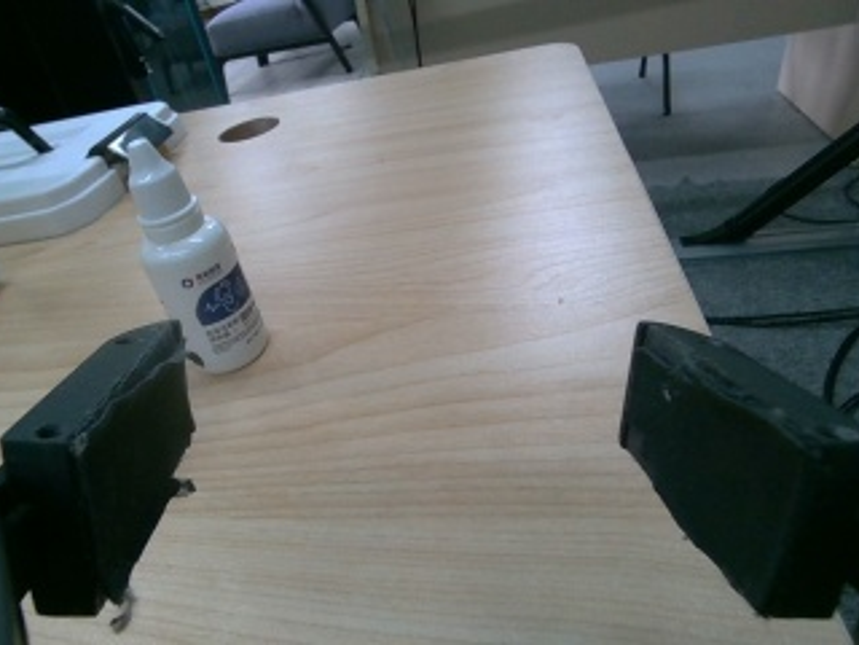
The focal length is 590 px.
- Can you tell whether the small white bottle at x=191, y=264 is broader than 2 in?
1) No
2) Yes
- 1
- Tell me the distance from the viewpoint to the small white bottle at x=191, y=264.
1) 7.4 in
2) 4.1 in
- 1
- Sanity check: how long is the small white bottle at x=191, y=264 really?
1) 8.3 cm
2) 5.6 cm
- 1
